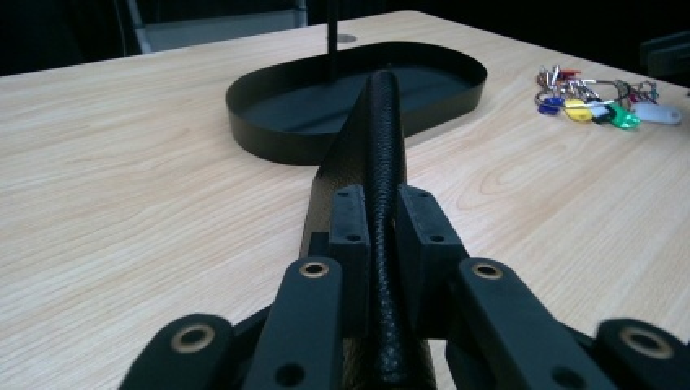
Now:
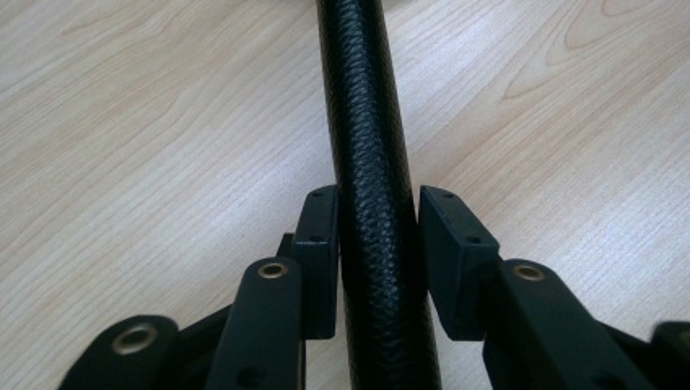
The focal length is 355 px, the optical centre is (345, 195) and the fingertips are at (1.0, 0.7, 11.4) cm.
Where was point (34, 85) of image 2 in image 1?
[16, 191]
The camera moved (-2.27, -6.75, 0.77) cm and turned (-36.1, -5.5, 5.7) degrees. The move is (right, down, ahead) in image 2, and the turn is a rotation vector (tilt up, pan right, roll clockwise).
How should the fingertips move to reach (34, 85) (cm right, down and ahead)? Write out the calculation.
Same point in image 1: (16, 191)
Lens distortion: small
With the camera's turn undone = (16, 191) rotated by (36.1, 5.5, -5.7) degrees = (9, -17)
Disparity in y = -17 - 85 = -102 px
Pixels from centre = -17 - 195 = -212 px
Depth = (focal length × move down - pixels from centre × move ahead) / disparity = (355 × (-6.75) - (-212) × 0.77) / (-102) = (-2396.25 - (-163.24)) / (-102) = -2233.01 / (-102) = 21.9 cm
Right of the camera ≈ -19.4 cm
Down from the camera ≈ -6.9 cm
Offset = (right, down, depth) - fingertips = (-19.4, -6.9, 21.9) - (1.0, 0.7, 11.4) = (-20.4, -7.6, 10.5) cm
Between the fingers? no
